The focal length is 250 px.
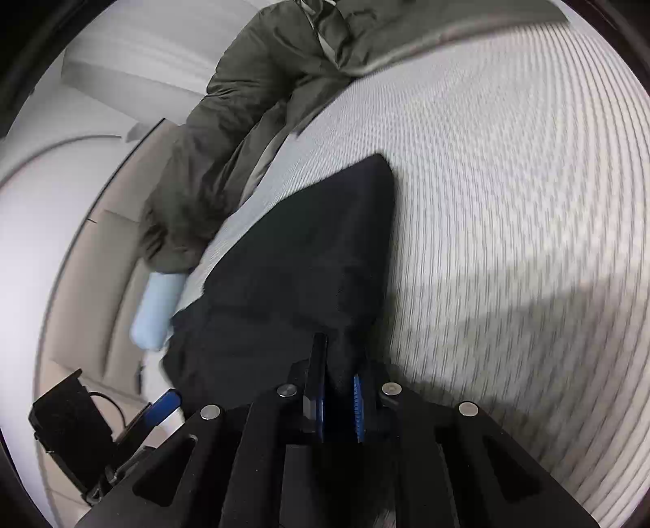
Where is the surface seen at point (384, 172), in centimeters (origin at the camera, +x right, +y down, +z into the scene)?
(4.0, -8.7, 18.7)

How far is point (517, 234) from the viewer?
10.2 centimetres

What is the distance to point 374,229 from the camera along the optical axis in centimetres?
16.1

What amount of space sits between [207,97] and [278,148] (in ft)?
1.078

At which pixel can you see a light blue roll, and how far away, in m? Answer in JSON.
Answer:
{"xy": [157, 313], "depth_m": 0.748}

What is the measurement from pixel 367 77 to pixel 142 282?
4.260ft

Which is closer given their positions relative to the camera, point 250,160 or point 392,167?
point 392,167

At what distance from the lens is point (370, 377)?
3.53 inches

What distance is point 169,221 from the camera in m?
0.635

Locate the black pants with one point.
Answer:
[305,264]

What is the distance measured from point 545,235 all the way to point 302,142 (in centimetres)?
45.5

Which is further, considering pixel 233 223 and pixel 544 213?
pixel 233 223

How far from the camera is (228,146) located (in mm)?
551

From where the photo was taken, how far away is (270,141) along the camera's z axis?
0.539 metres

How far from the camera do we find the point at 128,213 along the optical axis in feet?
3.577

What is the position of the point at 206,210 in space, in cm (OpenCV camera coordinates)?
(-35.9, -19.6, 61.7)

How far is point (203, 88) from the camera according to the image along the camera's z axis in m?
1.165

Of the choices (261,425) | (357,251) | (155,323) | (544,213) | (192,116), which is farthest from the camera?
(155,323)

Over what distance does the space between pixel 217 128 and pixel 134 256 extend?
3.240ft
